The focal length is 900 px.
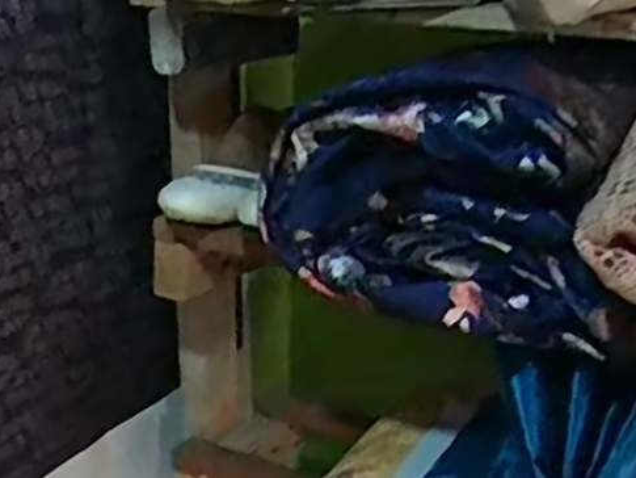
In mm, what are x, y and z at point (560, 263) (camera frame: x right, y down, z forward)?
(174, 17, 653)

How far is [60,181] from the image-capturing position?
831mm

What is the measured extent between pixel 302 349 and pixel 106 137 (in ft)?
1.656

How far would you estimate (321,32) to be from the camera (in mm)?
848

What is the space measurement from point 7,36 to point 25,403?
13.02 inches

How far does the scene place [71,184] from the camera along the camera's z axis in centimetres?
84.2

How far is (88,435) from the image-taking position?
2.959ft

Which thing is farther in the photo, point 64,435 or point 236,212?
point 64,435

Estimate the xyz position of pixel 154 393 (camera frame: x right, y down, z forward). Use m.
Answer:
(-0.177, 0.166, 0.967)

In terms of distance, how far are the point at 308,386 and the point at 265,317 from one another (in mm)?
124

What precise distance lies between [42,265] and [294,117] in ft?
0.977

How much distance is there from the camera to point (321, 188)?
2.265ft

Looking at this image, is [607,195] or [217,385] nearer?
[607,195]

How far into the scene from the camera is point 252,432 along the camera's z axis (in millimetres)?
1005

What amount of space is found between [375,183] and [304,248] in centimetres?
8.0

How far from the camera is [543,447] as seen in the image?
0.648 m

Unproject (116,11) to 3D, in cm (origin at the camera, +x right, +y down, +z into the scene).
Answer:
(-18.6, -21.0, 82.7)

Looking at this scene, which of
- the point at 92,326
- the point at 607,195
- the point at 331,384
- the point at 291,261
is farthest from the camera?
the point at 331,384

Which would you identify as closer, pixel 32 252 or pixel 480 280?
pixel 480 280

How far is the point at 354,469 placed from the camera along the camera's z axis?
768mm

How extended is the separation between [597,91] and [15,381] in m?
0.553

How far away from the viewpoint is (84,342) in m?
0.886

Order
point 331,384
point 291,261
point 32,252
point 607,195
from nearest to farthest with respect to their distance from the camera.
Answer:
point 607,195
point 291,261
point 32,252
point 331,384
